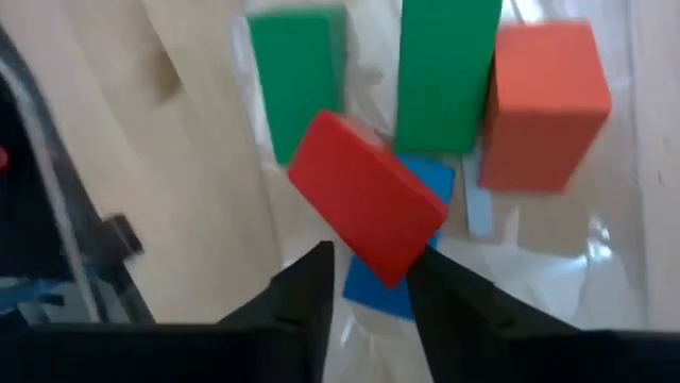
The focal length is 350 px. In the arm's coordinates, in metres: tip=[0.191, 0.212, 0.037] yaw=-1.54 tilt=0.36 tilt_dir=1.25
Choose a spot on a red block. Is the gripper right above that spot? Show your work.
Red block: pixel (366, 213)
Spot straight below the gripper: (376, 251)
Gap right in the picture ≈ -0.001 m
Gap up in the picture ≈ 0.015 m
Picture right, in the arm's axes = (cos(yaw), sin(yaw)) = (cos(-1.54), sin(-1.54)) = (0.031, -1.000)
Picture up, in the arm's axes = (-sin(yaw), cos(yaw)) = (1.000, 0.031)
Move = gap right × picture right + gap up × picture up = -0.001 × (0.031, -1.000) + 0.015 × (1.000, 0.031) = (0.015, 0.001) m
Target = tip + move = (0.191, 0.212) + (0.015, 0.001) = (0.206, 0.213) m
Distance to move = √(0.015² + 0.001²) = 0.015 m
Lined up (within 0.02 m)? 0.015 < 0.02, so yes
